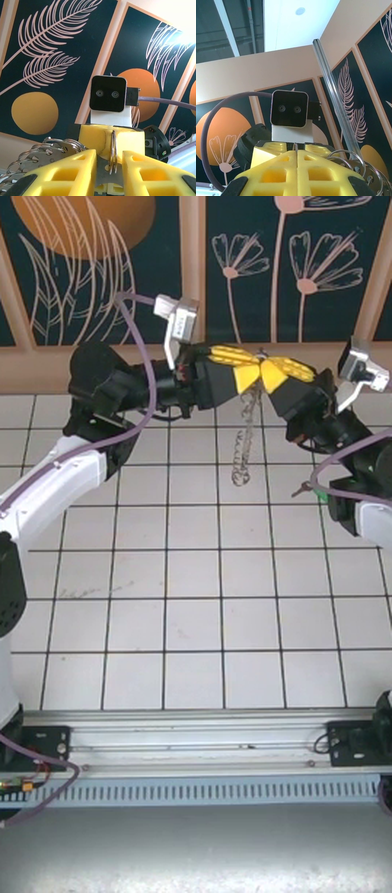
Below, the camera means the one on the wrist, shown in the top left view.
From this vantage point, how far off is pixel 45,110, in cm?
64.1 centimetres
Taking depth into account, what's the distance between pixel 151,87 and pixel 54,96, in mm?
386 millimetres
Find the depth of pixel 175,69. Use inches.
25.0 inches
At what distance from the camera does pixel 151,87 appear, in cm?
64.7 centimetres
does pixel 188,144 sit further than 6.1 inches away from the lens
Yes
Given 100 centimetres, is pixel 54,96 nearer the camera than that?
Yes
